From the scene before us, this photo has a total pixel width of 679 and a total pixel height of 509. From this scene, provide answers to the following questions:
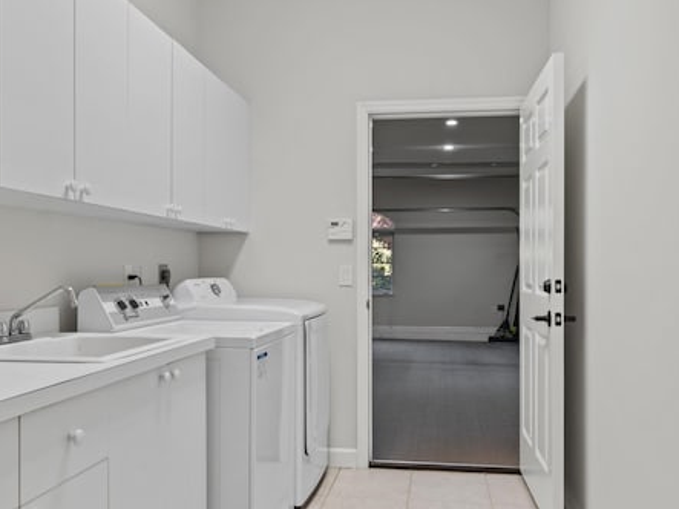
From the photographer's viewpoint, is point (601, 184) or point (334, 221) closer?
point (601, 184)

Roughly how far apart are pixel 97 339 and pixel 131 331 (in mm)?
267

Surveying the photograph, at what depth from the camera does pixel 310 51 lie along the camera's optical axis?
3766 mm

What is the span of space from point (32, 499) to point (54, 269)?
4.19ft

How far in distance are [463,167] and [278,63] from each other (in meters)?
5.91

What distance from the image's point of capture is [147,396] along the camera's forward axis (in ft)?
5.79

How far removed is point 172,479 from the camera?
1.92 meters

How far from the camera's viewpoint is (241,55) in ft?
12.6

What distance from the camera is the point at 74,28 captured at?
1.98 meters

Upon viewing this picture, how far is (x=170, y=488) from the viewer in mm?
1907

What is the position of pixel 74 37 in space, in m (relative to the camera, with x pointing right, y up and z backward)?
(-0.83, 0.68, -1.98)

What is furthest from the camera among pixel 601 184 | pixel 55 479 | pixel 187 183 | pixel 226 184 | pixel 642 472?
pixel 226 184

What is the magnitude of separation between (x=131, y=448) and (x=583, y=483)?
1943 mm

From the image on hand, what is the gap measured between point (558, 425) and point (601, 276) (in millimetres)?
680

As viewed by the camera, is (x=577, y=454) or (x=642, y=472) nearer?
(x=642, y=472)

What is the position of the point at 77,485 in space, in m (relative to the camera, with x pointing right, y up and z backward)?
(-0.61, -0.54, -1.43)

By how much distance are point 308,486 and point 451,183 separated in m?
7.65

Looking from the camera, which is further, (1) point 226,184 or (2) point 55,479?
(1) point 226,184

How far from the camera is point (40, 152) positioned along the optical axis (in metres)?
1.80

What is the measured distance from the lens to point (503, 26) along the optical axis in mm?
3591

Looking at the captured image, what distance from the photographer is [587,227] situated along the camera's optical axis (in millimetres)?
2576

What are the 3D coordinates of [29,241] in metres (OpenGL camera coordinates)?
(-1.11, 0.05, -2.23)

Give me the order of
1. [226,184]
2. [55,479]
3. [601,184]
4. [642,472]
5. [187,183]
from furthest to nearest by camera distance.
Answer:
[226,184], [187,183], [601,184], [642,472], [55,479]
